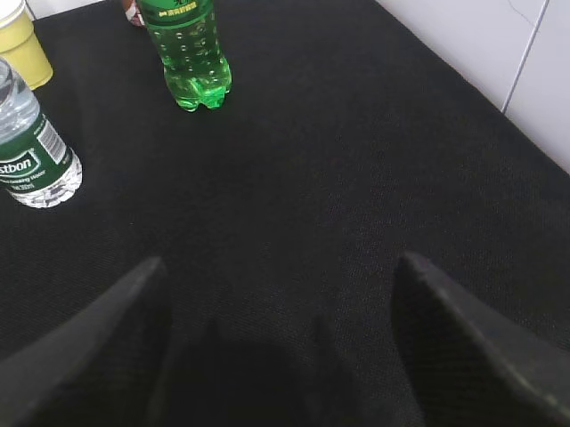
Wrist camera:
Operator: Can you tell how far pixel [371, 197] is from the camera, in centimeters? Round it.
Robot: 31
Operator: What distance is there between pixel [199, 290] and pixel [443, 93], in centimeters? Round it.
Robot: 26
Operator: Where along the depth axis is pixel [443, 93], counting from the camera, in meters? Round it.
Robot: 0.38
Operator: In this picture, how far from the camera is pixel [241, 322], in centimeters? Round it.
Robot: 26
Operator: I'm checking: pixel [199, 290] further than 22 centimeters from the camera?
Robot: yes
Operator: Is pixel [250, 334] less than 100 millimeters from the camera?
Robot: no
